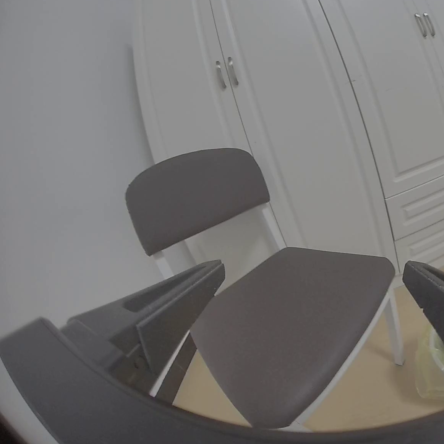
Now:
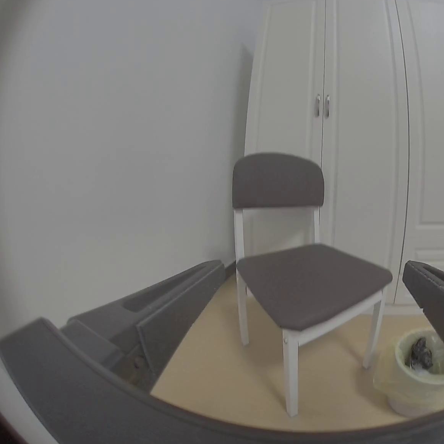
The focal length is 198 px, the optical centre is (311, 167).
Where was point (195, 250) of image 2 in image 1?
hidden
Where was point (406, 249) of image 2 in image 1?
[392, 210]
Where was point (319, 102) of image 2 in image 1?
[221, 71]
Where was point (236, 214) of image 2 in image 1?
[157, 261]
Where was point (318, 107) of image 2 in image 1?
[222, 77]
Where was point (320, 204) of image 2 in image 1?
[266, 199]
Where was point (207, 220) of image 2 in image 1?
[154, 265]
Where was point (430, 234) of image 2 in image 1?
[412, 182]
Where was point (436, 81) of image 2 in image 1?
[360, 1]
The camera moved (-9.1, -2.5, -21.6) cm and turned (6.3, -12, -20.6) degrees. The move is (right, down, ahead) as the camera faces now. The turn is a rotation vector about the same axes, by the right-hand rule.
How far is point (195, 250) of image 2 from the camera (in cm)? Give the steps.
In image 1: hidden, so can't triangulate
Estimated depth ≈ 89.4 cm
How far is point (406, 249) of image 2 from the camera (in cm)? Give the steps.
In image 1: (392, 210)
Lens distortion: too large to triangulate
Estimated depth ≈ 83.0 cm
